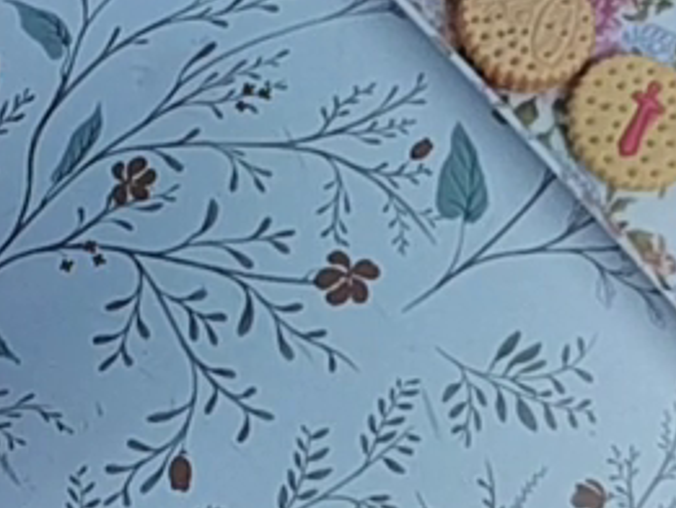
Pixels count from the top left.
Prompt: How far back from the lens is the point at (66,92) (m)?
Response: The camera is separated from the point at (66,92) by 0.286m.

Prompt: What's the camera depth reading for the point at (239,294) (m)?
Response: From the lens, the point at (239,294) is about 0.276m away.

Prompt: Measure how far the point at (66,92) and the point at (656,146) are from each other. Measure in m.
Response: Measured point to point, the point at (66,92) and the point at (656,146) are 0.199m apart.

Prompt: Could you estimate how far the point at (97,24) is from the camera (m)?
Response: The estimated depth of the point at (97,24) from the camera is 0.291m.

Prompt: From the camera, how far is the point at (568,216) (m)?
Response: The distance between the camera and the point at (568,216) comes out to 0.284m.

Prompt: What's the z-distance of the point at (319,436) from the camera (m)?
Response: Judging by eye, the point at (319,436) is 0.268m from the camera.

